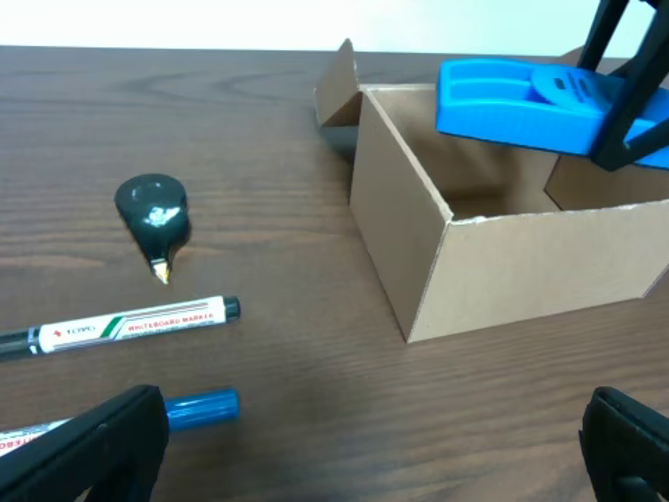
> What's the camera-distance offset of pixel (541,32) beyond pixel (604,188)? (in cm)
about 31.0 cm
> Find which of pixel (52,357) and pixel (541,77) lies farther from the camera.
pixel (52,357)
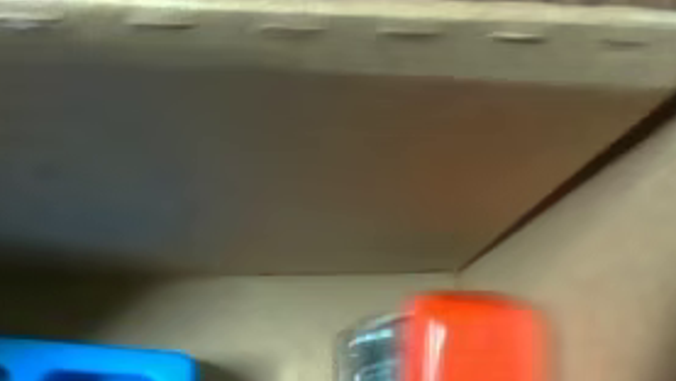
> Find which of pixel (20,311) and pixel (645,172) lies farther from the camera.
pixel (20,311)
